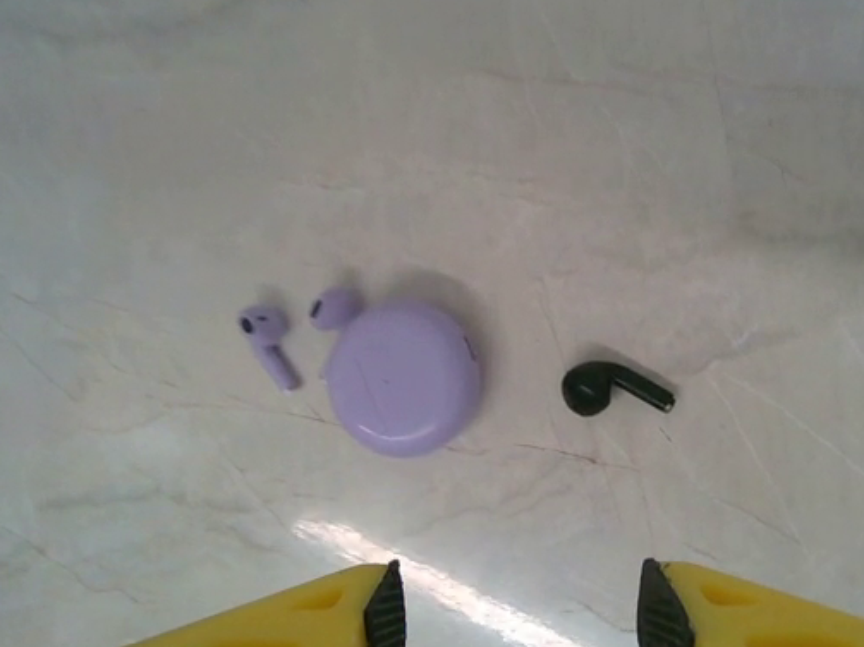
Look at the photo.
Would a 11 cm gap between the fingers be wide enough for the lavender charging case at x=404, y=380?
yes
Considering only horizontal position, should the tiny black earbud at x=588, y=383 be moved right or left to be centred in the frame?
left
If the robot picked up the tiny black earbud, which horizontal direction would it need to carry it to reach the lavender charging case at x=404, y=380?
left
